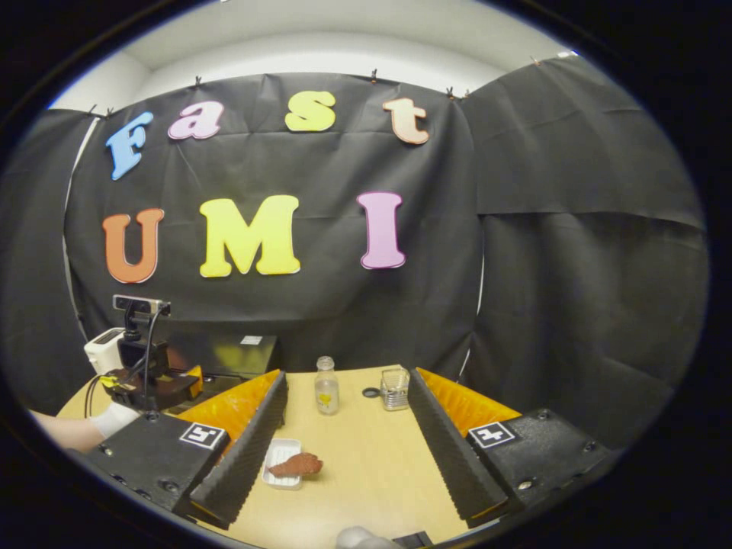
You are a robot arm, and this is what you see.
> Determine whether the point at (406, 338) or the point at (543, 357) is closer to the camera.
The point at (406, 338) and the point at (543, 357) differ in depth, and the closer of them is the point at (543, 357).
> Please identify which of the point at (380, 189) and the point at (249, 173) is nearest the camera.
From the camera's viewpoint, the closer of the point at (380, 189) and the point at (249, 173) is the point at (249, 173).
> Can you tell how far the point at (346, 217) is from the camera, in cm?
The distance between the lens and the point at (346, 217) is 83.0 centimetres.
